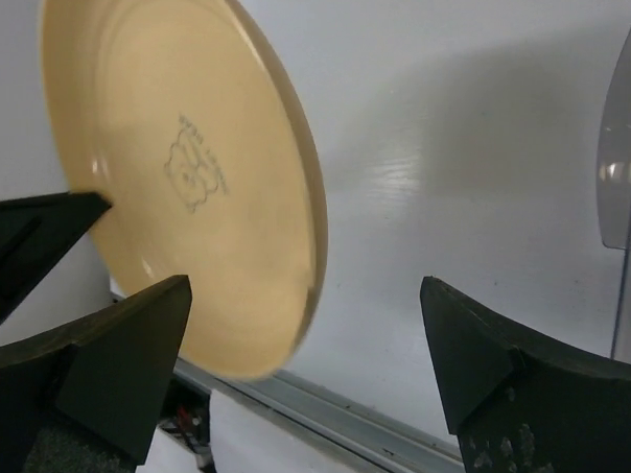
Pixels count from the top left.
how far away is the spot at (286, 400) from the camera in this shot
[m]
That's 0.46 metres.
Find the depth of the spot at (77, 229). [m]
Close to 0.25 metres.
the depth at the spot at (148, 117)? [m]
The depth is 0.21 metres.
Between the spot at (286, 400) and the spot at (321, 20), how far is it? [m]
That's roughly 0.40 metres.
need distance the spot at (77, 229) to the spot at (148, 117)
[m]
Straight line: 0.09 metres.
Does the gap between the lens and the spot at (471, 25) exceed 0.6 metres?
no
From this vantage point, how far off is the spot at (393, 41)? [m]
Somewhere near 0.33 metres.
